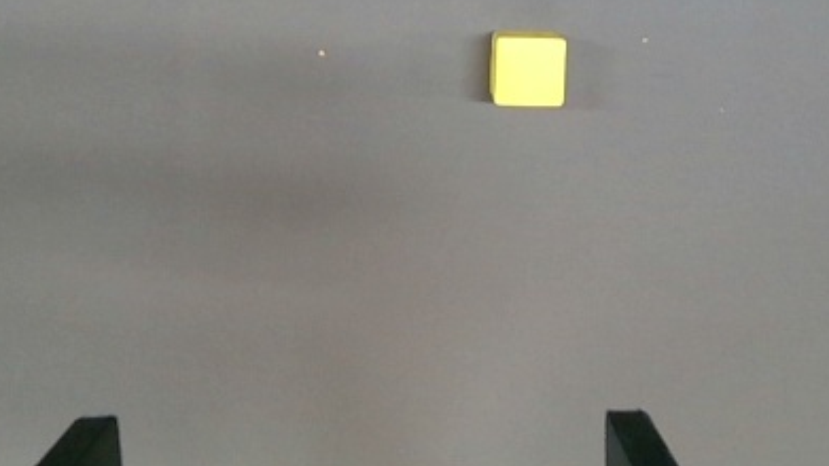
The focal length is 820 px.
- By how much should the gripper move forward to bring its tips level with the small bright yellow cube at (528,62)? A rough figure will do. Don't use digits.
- forty-three centimetres
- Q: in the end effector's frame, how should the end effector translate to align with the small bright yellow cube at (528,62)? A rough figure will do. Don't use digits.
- right: nine centimetres / up: six centimetres
